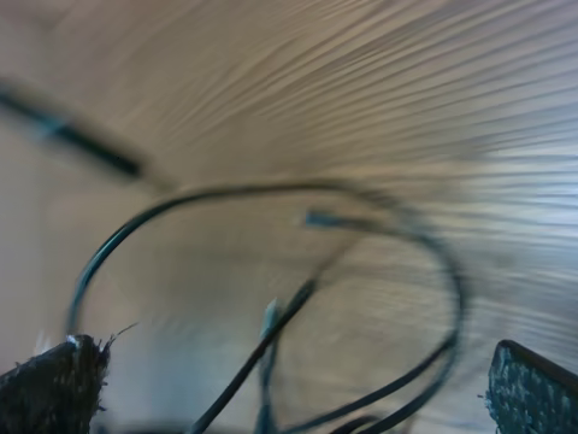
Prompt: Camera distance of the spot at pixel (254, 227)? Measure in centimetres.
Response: Roughly 38.0 cm.

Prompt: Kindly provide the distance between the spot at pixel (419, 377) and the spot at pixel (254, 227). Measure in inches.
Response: They're about 7.7 in apart.

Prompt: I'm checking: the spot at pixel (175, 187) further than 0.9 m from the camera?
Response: No

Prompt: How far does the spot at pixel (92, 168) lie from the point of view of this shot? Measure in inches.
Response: It's about 27.0 in away.

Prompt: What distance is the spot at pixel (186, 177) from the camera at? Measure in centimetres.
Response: Looks like 46.8 cm.

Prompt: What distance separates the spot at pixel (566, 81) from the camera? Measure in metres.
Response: That's 0.202 m.

